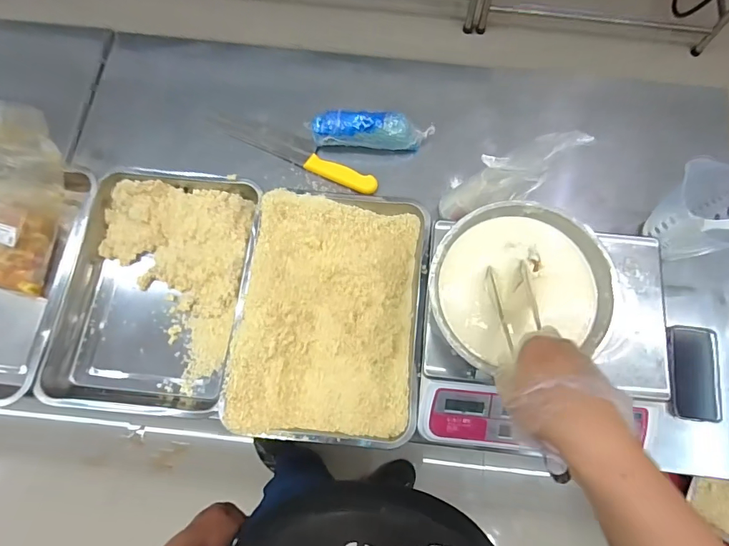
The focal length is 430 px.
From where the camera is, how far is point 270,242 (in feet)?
2.318

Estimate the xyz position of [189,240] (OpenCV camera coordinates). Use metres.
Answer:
(-0.287, -0.054, 0.732)

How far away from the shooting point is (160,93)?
79.3 cm

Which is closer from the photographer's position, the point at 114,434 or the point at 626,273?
the point at 626,273

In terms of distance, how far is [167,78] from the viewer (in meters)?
0.789

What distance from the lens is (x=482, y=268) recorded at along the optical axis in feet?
1.860

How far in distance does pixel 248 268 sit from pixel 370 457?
0.979 meters

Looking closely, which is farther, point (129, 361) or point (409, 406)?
point (129, 361)

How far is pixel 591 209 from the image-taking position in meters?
0.761

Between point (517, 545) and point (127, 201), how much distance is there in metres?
1.387

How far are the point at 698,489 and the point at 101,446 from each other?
5.794 ft

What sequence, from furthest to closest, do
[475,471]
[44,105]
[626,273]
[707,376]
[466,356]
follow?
[475,471], [44,105], [707,376], [626,273], [466,356]

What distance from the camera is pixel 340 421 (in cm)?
63.6

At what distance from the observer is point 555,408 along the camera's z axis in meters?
0.353

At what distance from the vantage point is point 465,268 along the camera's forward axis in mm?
567

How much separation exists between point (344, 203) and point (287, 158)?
0.502 feet

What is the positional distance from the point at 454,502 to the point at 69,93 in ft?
4.857

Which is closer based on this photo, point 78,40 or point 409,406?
point 409,406

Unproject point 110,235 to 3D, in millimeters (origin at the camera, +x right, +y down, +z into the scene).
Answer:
(-423, -63, 753)

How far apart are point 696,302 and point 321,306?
631 mm

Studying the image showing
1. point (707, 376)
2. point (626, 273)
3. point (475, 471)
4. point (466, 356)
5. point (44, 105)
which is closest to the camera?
point (466, 356)

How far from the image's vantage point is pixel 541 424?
357mm

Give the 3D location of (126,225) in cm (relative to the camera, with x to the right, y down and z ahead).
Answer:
(-39.5, -8.0, 75.1)
